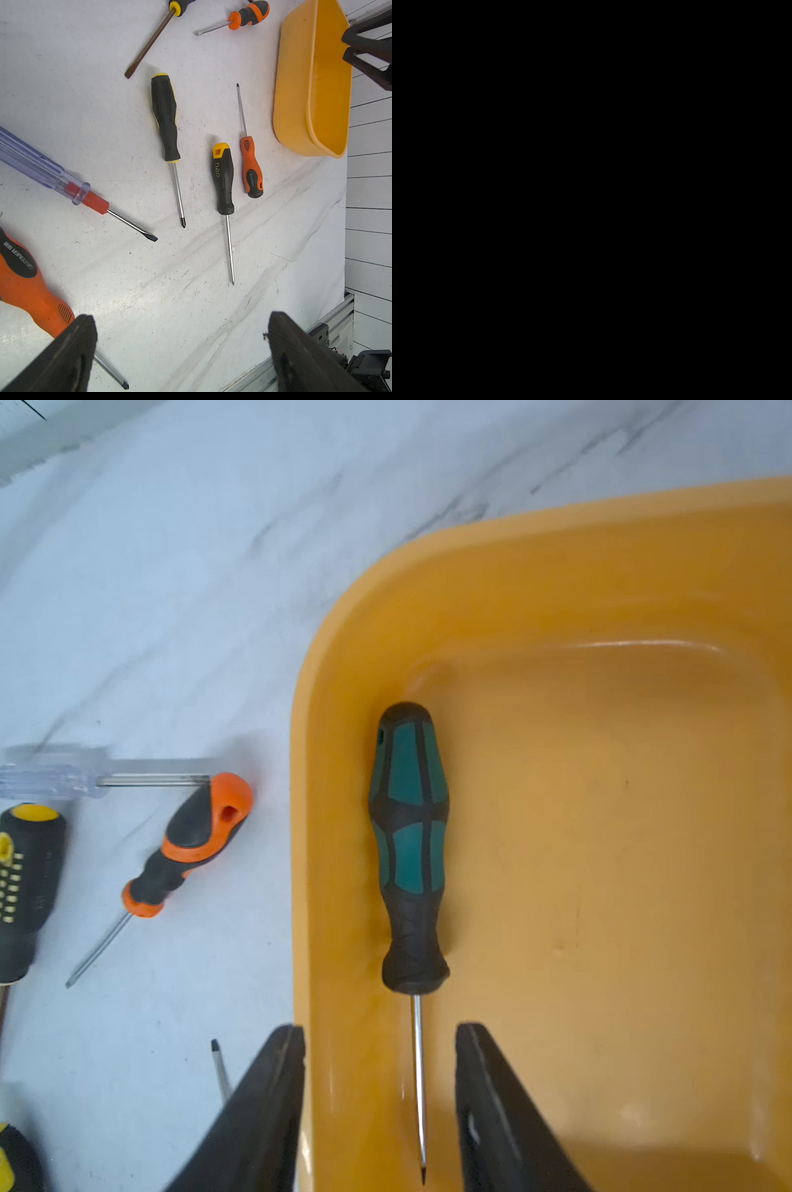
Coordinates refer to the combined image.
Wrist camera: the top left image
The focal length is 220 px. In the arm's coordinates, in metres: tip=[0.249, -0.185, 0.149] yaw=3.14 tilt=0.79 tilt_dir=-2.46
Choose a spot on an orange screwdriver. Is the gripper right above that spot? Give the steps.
Orange screwdriver: at (11, 271)
Going straight down, the gripper lands at: (83, 256)
Offset right in the picture ≈ -0.053 m
Offset up in the picture ≈ 0.005 m (measured in the arm's xy plane; from this camera angle, the point appears below the landing spot)
Picture right, in the arm's axes = (cos(yaw), sin(yaw)) = (cos(3.14), sin(3.14)) = (-1.000, 0.002)
Picture up, in the arm's axes = (-sin(yaw), cos(yaw)) = (-0.002, -1.000)
Move = offset right × picture right + offset up × picture up = -0.053 × (-1.000, 0.002) + 0.005 × (-0.002, -1.000) = (0.053, -0.005) m
Target = tip + move = (0.249, -0.185) + (0.053, -0.005) = (0.302, -0.190) m
Distance to move = √(0.053² + (-0.005)²) = 0.053 m
Lined up (within 0.02 m)? 0.053 ≥ 0.02, so no
